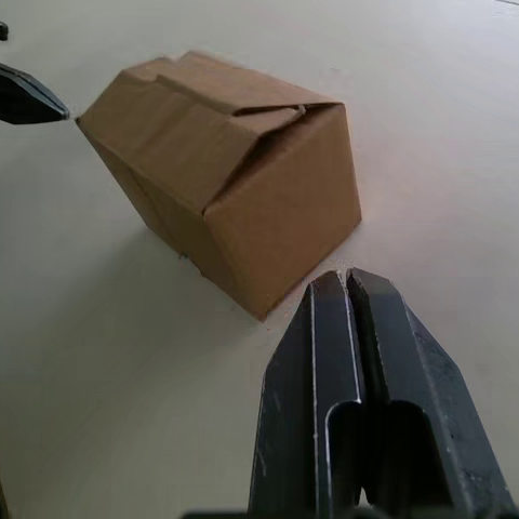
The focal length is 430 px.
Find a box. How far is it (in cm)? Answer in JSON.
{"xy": [230, 157], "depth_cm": 14.3}
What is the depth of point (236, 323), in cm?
18.8
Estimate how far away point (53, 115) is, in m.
0.240
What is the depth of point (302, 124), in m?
0.154
